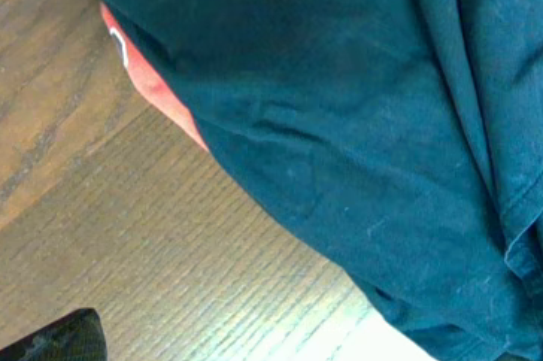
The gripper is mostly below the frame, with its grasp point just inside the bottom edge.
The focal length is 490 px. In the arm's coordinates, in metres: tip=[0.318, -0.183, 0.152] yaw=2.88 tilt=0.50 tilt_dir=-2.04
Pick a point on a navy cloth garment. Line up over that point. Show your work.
Navy cloth garment: at (448, 66)
Going straight down, the gripper lands at: (305, 254)
Error right in the image: about 0.059 m
Error up in the image: about 0.088 m
Image right, in the arm's axes = (cos(yaw), sin(yaw)) = (cos(2.88), sin(2.88)) = (-0.966, 0.259)
Image up, in the arm's axes = (-sin(yaw), cos(yaw)) = (-0.259, -0.966)
Move = error right * image right + error up * image up = 0.059 * (-0.966, 0.259) + 0.088 * (-0.259, -0.966) = (-0.080, -0.070) m
New position = tip + move = (0.318, -0.183) + (-0.080, -0.070) = (0.238, -0.253) m
Distance to move = sqrt((-0.080)^2 + (-0.070)^2) = 0.106 m
Lined up to begin with (within 0.02 m)? 0.106 >= 0.02, so no
